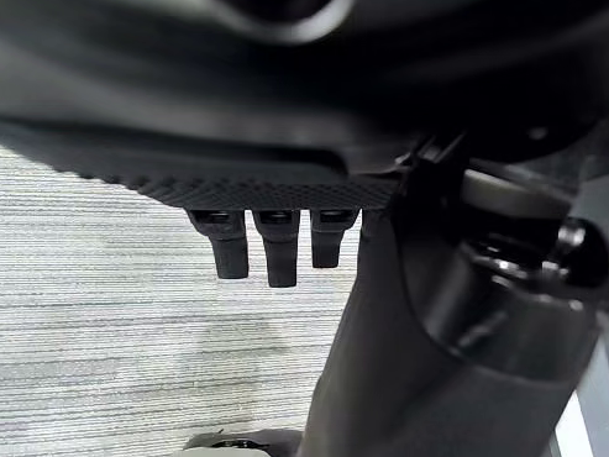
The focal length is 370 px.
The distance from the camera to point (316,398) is 10.5 cm.
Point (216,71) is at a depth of 5.5 cm.
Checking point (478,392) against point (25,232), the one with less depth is point (478,392).
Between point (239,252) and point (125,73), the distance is 10.6 cm.
